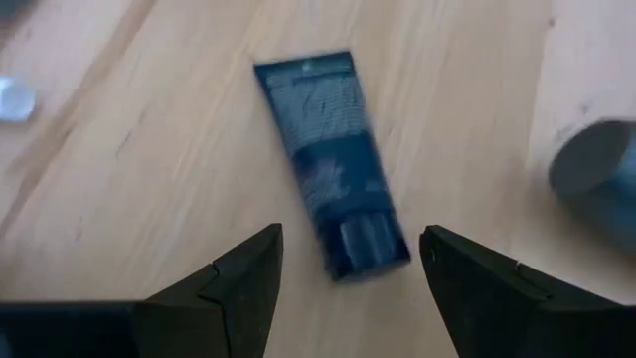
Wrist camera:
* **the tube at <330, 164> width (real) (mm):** 30
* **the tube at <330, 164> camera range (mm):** 111
